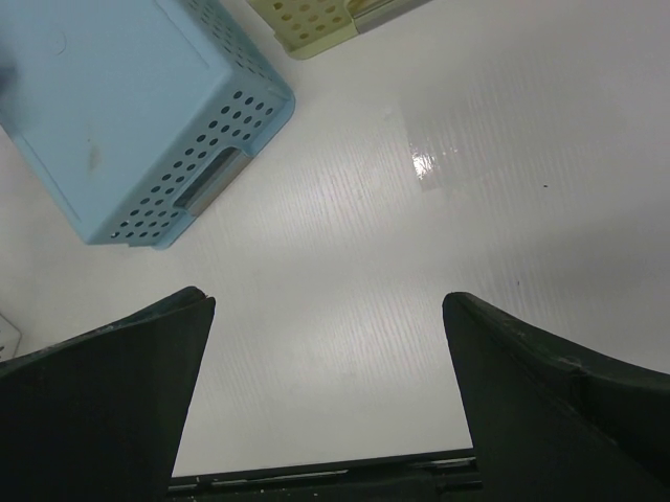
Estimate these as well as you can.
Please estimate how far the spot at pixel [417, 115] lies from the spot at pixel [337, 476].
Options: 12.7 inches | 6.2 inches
12.7 inches
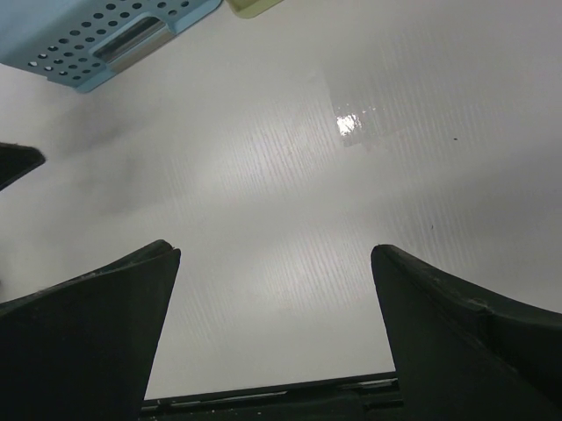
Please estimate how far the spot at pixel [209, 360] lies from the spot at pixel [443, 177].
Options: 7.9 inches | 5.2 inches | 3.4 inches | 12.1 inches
12.1 inches
